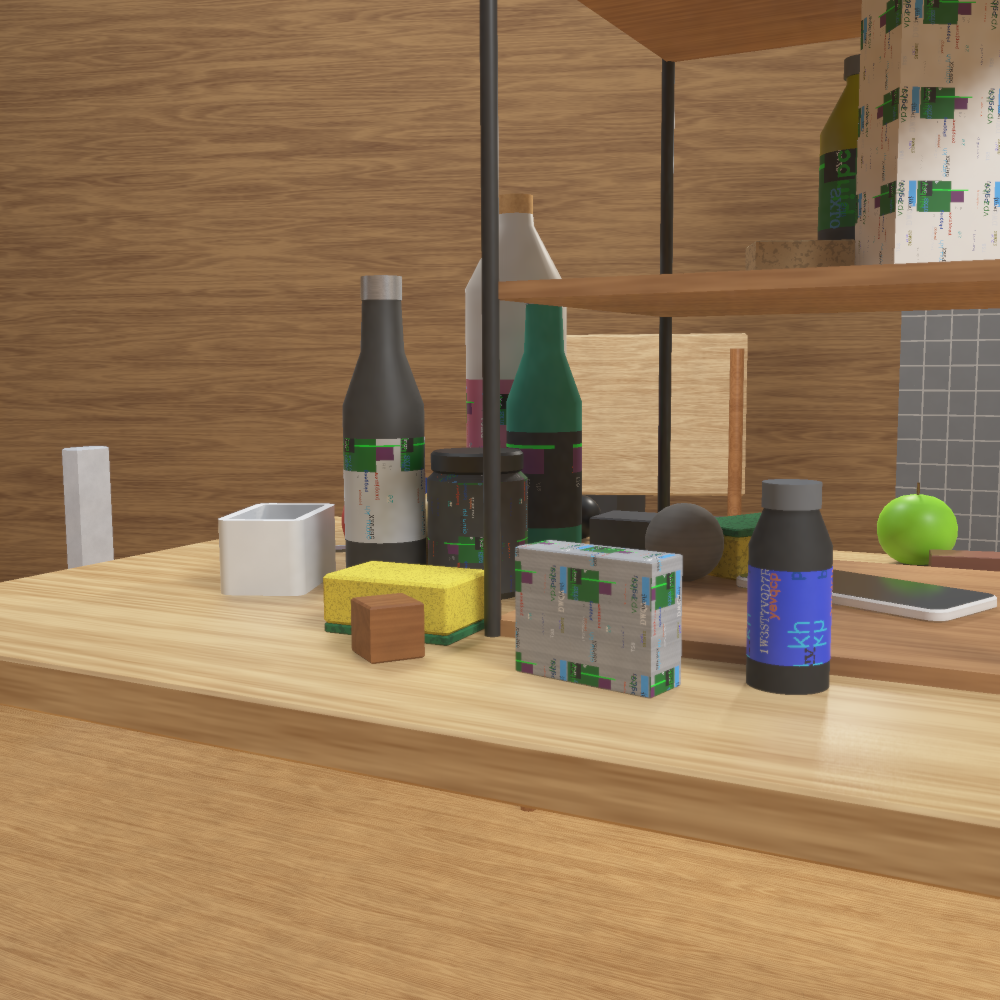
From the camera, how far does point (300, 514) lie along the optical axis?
3.048ft

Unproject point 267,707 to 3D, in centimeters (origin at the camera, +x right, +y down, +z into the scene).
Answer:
(-11.7, 10.4, 57.3)

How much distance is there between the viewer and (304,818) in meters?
2.009

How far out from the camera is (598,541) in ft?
3.415

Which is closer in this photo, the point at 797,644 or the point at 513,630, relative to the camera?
the point at 797,644

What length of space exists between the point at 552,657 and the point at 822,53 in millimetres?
3141

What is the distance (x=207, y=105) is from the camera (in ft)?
11.615

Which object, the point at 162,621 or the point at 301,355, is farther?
the point at 301,355

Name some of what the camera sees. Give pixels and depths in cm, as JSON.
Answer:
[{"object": "bottle", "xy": [383, 438], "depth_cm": 81.4}, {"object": "jar", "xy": [465, 511], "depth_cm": 79.9}]

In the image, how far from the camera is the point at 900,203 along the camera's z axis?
705mm

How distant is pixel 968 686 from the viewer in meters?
0.582

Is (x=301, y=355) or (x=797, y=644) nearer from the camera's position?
(x=797, y=644)

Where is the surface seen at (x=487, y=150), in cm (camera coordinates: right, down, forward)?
(-0.7, -20.5, 67.1)

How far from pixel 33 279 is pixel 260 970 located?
281.3 cm

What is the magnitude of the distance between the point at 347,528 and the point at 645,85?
9.399ft

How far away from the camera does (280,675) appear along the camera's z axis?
24.42 inches

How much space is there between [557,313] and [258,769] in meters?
1.611

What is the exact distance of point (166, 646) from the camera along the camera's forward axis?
687 mm
